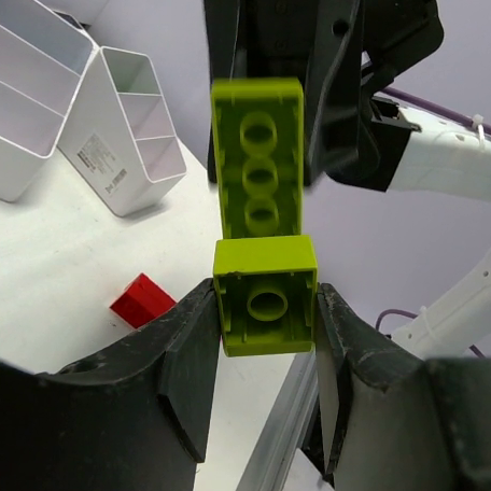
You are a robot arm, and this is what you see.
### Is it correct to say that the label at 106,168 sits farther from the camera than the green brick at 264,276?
yes

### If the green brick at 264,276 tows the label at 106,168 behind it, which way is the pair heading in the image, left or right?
right

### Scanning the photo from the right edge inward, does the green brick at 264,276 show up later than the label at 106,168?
no

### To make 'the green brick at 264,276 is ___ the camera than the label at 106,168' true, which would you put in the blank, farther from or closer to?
closer to

